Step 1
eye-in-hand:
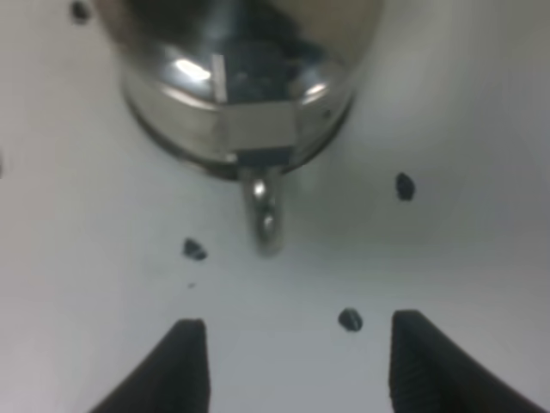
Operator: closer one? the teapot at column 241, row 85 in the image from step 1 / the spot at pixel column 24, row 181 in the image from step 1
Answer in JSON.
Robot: {"estimate": "teapot at column 241, row 85 in the image from step 1"}
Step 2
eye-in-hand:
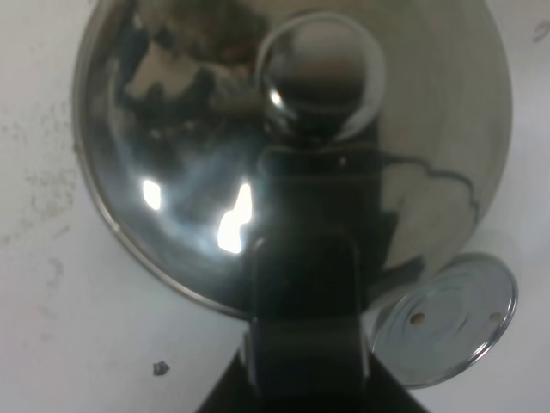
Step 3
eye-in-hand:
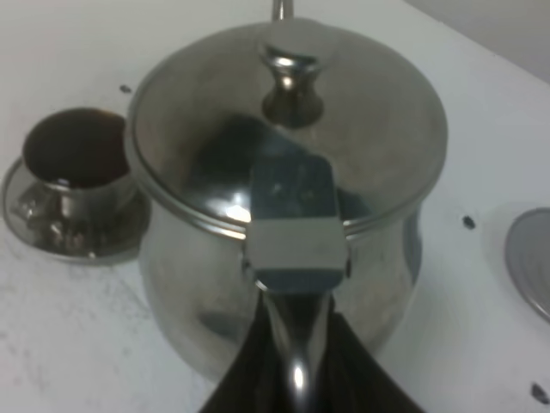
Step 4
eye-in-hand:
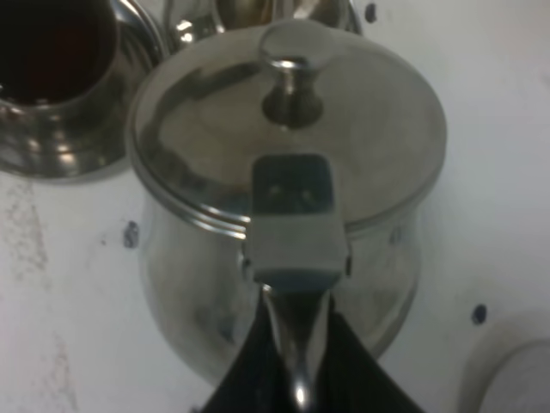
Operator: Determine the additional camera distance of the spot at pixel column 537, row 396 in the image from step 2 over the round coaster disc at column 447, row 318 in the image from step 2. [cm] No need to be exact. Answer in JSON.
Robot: {"estimate_cm": 10}
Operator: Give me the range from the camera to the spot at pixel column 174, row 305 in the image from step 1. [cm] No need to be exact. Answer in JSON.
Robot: {"estimate_cm": 22}
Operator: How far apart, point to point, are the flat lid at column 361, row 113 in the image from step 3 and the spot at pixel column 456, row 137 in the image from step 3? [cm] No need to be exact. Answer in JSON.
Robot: {"estimate_cm": 27}
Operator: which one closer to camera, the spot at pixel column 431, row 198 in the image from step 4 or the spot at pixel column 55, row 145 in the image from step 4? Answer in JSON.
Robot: {"estimate": "spot at pixel column 55, row 145 in the image from step 4"}
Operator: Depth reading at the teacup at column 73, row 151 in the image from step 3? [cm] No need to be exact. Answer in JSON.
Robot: {"estimate_cm": 27}
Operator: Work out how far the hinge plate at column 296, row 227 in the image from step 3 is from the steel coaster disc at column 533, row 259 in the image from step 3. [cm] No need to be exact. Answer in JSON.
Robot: {"estimate_cm": 27}
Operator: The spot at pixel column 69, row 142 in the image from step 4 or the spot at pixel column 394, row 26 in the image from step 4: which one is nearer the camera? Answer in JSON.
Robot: {"estimate": "spot at pixel column 69, row 142 in the image from step 4"}
